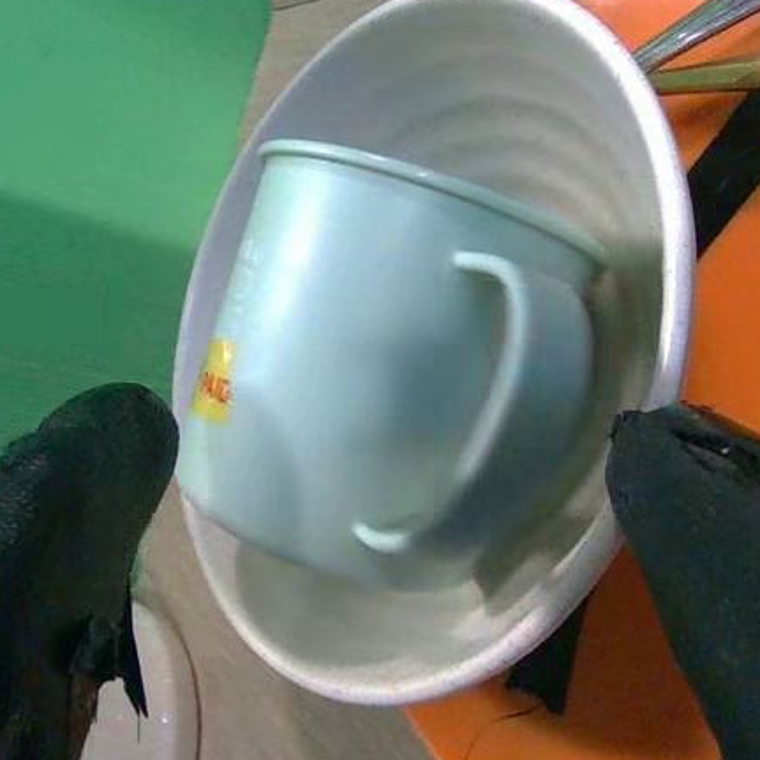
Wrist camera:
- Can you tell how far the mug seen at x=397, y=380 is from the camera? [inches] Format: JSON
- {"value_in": 5.0}
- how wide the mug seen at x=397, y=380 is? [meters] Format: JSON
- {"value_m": 0.073}
